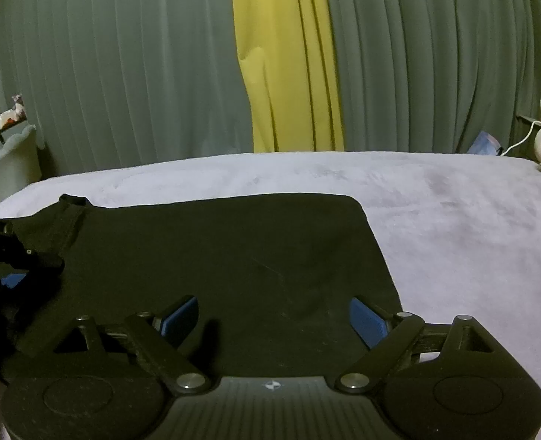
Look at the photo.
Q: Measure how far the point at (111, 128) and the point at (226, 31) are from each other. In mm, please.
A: 688 mm
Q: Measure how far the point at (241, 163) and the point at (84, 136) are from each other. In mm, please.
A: 1202 mm
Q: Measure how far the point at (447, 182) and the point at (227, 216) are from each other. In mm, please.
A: 270 mm
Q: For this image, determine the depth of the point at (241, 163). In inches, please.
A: 16.0 in
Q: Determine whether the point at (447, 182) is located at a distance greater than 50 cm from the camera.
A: No
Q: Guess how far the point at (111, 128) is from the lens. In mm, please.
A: 1094 mm
